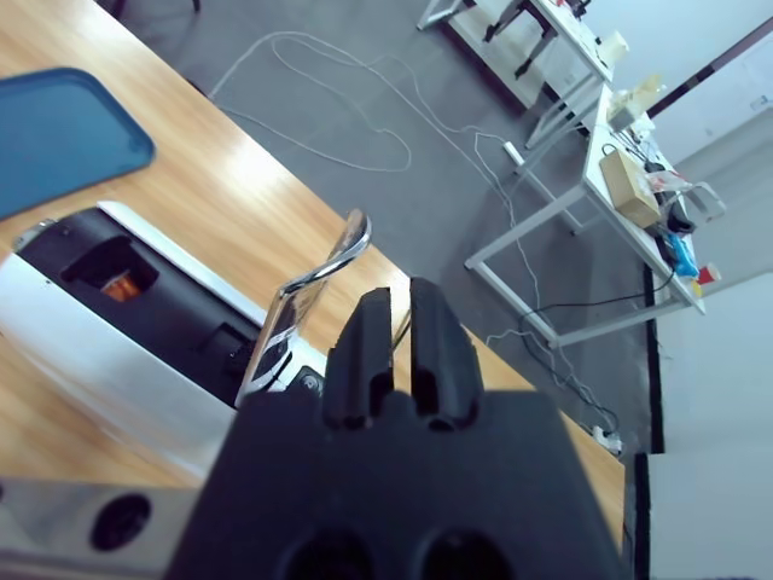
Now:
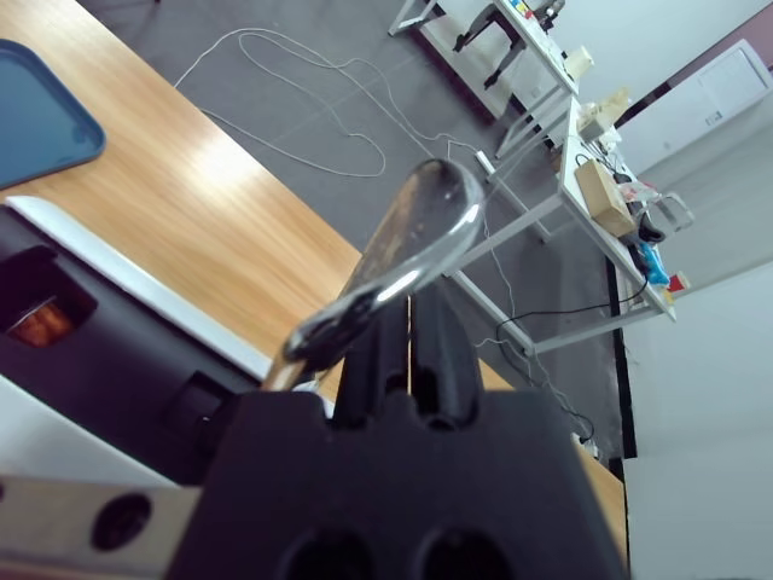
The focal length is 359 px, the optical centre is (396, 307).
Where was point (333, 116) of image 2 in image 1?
[361, 113]
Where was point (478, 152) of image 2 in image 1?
[507, 143]
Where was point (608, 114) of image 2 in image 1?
[638, 101]
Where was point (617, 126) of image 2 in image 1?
[654, 112]
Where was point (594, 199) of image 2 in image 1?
[618, 190]
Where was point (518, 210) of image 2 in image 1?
[546, 201]
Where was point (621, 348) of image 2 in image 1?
[653, 342]
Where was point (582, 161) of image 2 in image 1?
[609, 150]
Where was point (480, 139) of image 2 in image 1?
[509, 129]
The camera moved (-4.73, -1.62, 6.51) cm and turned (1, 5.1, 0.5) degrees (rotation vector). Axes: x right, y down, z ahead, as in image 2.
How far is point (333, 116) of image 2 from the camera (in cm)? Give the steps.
Same point in image 1: (361, 113)
Lens distortion: small
With the camera's turn undone = (361, 113) rotated by (-1, -5.1, -0.5) degrees = (327, 119)
Shift in x = 327 - 333 = -6 px, too small to triangulate
Estimated depth: about 192.4 cm
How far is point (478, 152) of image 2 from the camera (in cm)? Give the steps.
Same point in image 1: (507, 143)
Lens distortion: small
With the camera's turn undone = (507, 143) rotated by (-1, -5.1, -0.5) degrees = (471, 153)
Shift in x = 471 - 478 = -7 px, too small to triangulate
Estimated depth: about 284.1 cm
